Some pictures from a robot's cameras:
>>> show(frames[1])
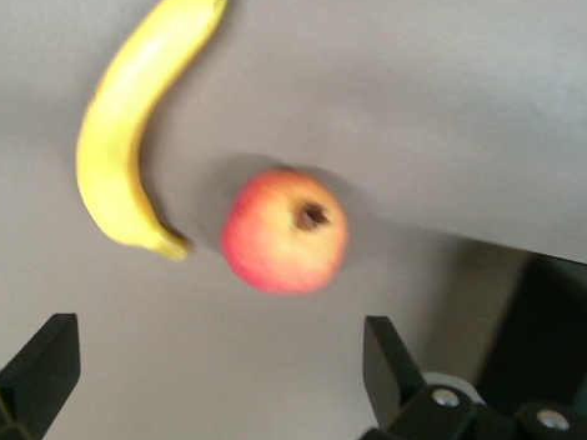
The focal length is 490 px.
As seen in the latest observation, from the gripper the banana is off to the left.
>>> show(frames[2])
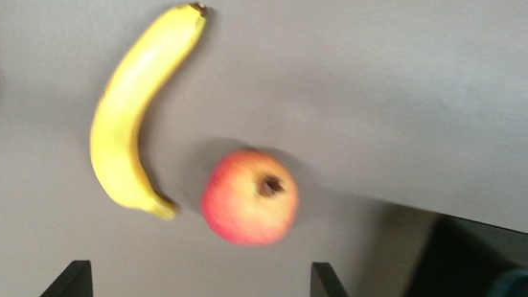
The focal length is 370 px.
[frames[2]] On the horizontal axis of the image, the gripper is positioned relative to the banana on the right.
